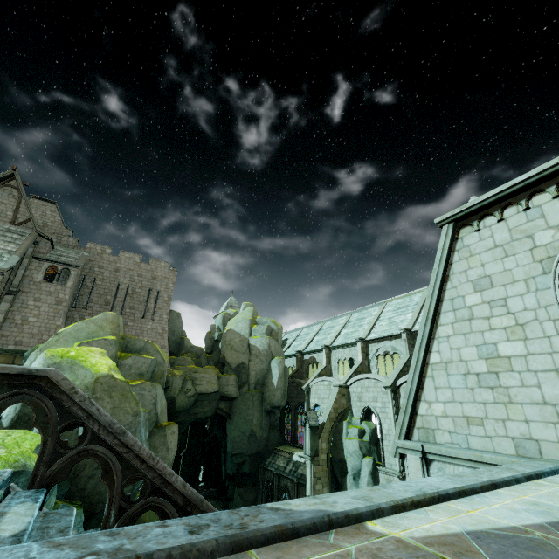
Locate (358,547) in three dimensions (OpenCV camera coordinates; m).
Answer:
(0.58, 1.95, 2.04)

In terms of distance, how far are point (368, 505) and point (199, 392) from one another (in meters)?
30.4

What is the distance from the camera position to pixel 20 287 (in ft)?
79.8

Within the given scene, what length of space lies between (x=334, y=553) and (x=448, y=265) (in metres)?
7.94

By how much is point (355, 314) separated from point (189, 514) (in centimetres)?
3792

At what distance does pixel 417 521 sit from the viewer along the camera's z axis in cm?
254

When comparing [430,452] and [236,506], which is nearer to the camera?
[430,452]

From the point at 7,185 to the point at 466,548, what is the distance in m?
37.6

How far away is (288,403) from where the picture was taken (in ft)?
117

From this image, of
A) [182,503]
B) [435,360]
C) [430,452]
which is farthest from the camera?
[435,360]

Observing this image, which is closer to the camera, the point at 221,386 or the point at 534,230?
the point at 534,230

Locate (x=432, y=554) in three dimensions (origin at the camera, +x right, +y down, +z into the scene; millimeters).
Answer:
(1085, 1945, 1979)

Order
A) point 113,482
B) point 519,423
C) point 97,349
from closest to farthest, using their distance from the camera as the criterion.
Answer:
point 113,482 < point 519,423 < point 97,349

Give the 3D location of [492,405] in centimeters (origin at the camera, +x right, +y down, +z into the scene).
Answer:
(488, 289, 641)

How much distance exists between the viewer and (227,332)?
36875 mm

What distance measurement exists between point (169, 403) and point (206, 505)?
85.4 ft

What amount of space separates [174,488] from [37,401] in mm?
2159

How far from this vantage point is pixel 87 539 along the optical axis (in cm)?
183

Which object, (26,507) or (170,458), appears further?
(170,458)

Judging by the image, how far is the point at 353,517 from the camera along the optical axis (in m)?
2.43

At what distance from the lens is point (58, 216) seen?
34.6m

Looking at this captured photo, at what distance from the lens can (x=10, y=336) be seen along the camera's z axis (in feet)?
74.5

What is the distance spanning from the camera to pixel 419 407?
25.6 feet
